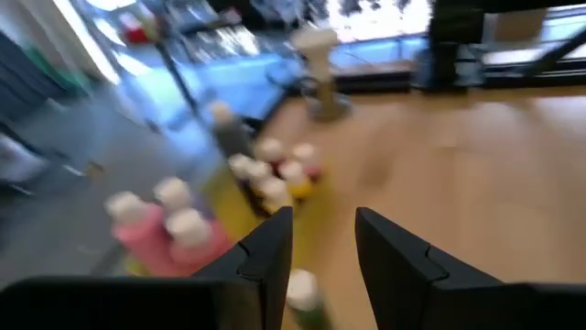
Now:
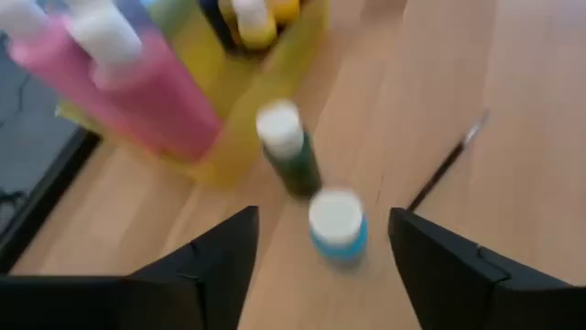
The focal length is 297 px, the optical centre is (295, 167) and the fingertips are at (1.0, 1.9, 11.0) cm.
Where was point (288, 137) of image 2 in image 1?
[307, 296]
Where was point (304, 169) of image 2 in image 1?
[321, 319]
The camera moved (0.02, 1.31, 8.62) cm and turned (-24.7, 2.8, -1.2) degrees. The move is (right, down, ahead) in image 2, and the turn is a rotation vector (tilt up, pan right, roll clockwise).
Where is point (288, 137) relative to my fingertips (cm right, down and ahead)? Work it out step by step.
In image 1: (307, 296)
Lens distortion: small
Without the rotation = (307, 296) rotated by (24.7, -2.8, 1.2) degrees = (291, 161)
Parallax in y = 161 - 137 = 24 px
Pixels from centre = 161 - 167 = -6 px
Depth = (focal length * move down - pixels from centre * move ahead) / parallax = (297 * 1.31 - (-6) * 8.62) / 24 = (389.07 - (-51.72)) / 24 = 440.79 / 24 = 18.4 cm
Right of the camera = (x - centre x) * depth / focal length = (288 - 295) * 18.4 / 297 = -0.4 cm
Down from the camera = (y - centre y) * depth / focal length = (137 - 167) * 18.4 / 297 = -1.9 cm
From the fingertips = (right, down, depth) - fingertips = (-0.4, -1.9, 18.4) - (1.0, 1.9, 11.0) = (-1.4, -3.8, 7.4) cm
Between the fingers? no
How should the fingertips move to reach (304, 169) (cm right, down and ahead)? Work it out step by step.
In image 1: (321, 319)
Lens distortion: small, but the parallax is too slight for a reliable depth
Estimated depth ≈ 21.2 cm
Right of the camera = (x - centre x) * depth / focal length = (304 - 295) * 21.2 / 297 = 0.6 cm
Down from the camera = (y - centre y) * depth / focal length = (169 - 167) * 21.2 / 297 = 0.1 cm
From the fingertips = (right, down, depth) - fingertips = (0.6, 0.1, 21.2) - (1.0, 1.9, 11.0) = (-0.4, -1.8, 10.2) cm
Between the fingers? no
